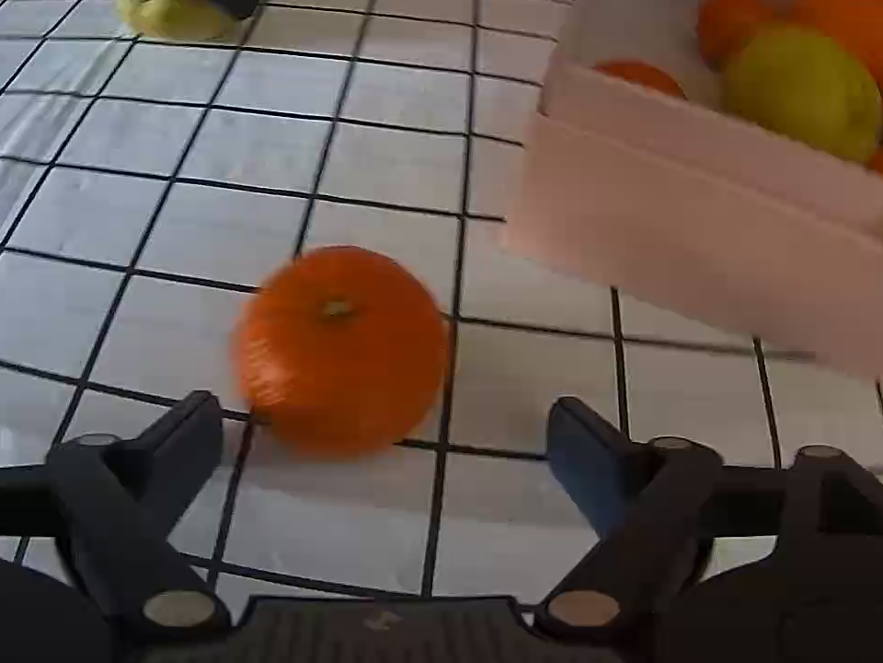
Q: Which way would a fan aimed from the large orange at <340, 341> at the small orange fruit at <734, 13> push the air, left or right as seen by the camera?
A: right
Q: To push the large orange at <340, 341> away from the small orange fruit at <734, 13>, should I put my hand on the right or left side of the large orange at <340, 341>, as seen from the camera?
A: right
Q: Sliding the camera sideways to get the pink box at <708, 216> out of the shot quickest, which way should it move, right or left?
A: left
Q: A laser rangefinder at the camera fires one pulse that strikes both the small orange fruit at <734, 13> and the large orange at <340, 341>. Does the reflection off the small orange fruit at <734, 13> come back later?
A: yes
